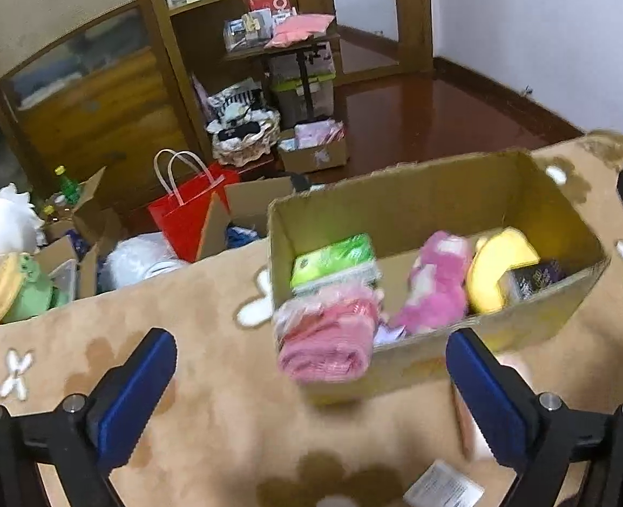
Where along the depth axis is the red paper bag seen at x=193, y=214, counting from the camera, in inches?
29.5 in
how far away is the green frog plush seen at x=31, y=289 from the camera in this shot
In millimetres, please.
501 mm
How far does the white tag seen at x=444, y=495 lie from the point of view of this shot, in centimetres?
18.5 cm
